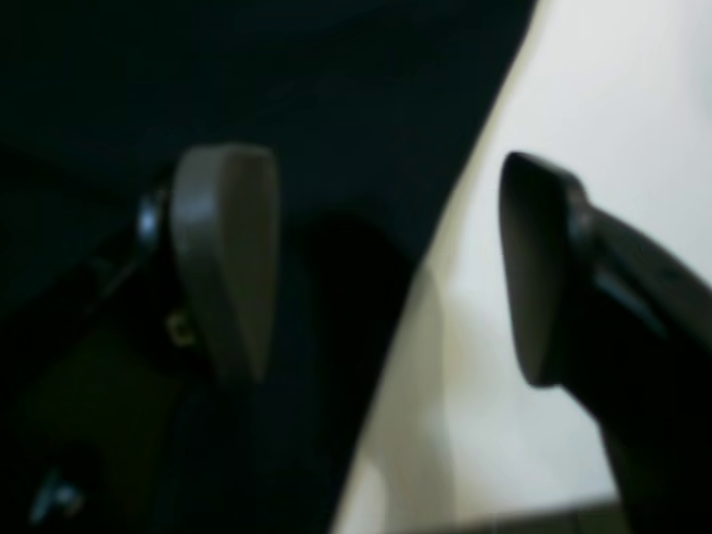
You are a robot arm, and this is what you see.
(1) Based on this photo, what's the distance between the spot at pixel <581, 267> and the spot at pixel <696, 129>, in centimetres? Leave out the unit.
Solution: 10.9
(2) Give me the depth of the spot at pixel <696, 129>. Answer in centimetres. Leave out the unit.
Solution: 15.4
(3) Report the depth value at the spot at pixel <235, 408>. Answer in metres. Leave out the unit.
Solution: 0.143
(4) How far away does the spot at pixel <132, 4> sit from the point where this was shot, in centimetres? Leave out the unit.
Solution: 13.5
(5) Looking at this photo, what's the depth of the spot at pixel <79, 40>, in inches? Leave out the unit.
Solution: 5.3
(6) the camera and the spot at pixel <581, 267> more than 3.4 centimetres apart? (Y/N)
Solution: Y.
